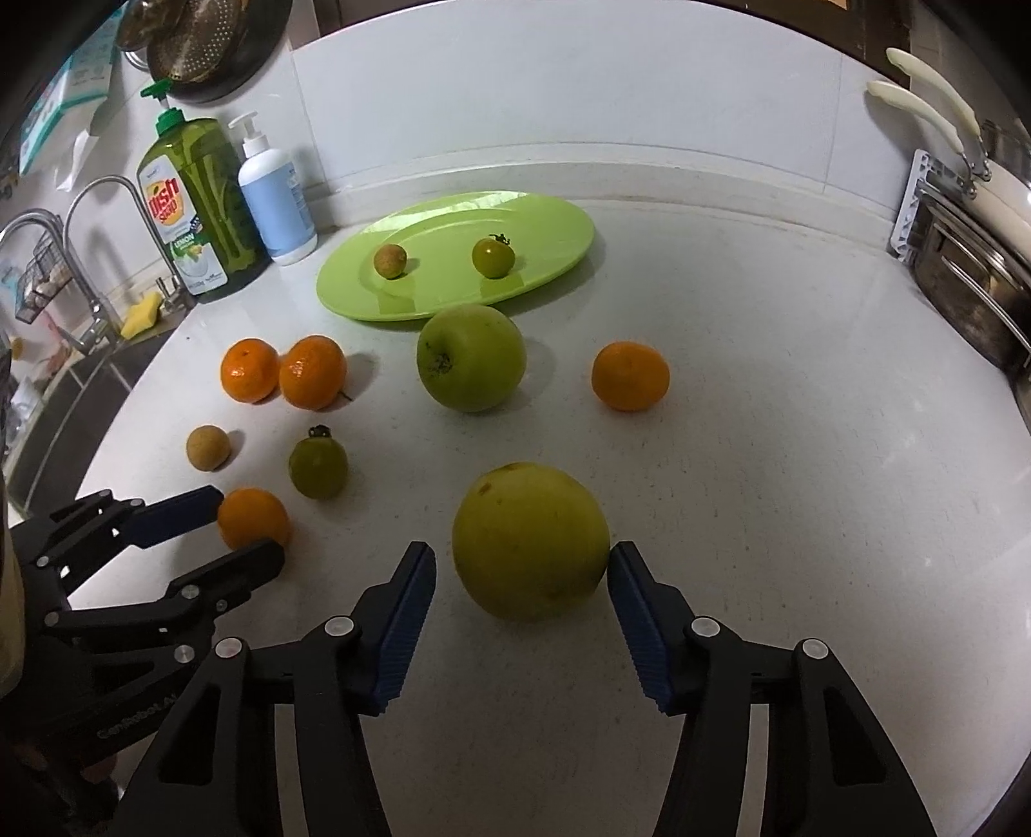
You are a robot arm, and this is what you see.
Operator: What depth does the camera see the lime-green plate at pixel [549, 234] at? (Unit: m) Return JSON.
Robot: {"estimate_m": 0.281}
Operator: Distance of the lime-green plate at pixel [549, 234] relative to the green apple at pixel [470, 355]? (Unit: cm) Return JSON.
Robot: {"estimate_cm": 18.1}
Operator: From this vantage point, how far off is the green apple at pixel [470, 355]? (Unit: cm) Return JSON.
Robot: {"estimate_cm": 15.9}
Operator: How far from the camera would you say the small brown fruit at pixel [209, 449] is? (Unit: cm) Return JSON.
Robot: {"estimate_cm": 17.5}
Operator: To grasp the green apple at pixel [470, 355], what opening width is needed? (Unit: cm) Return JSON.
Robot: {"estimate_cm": 4.8}
